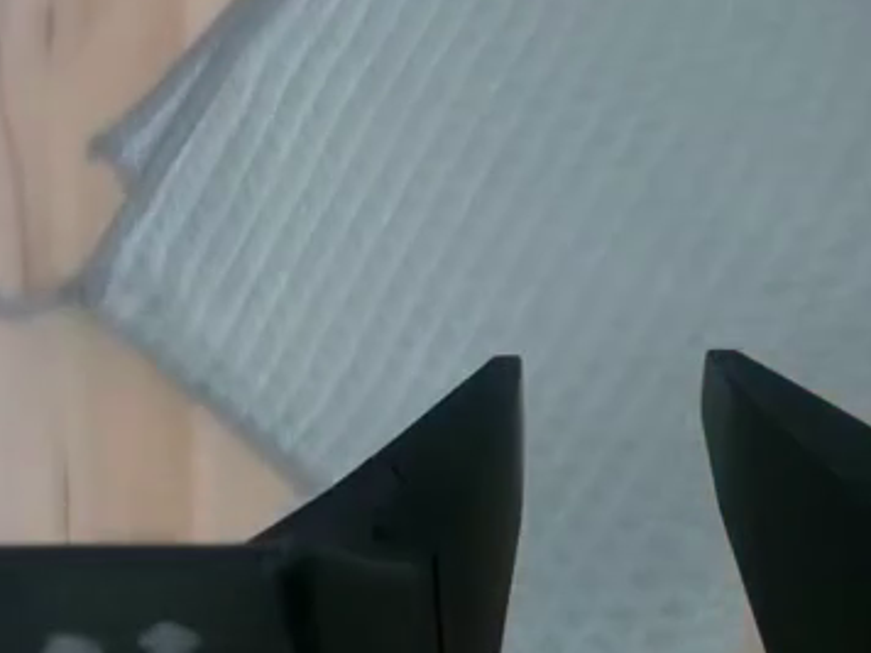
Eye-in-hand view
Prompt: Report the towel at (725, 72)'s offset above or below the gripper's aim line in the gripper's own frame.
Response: Up 3.3 cm

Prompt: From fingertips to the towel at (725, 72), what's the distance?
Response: Approximately 8.9 cm

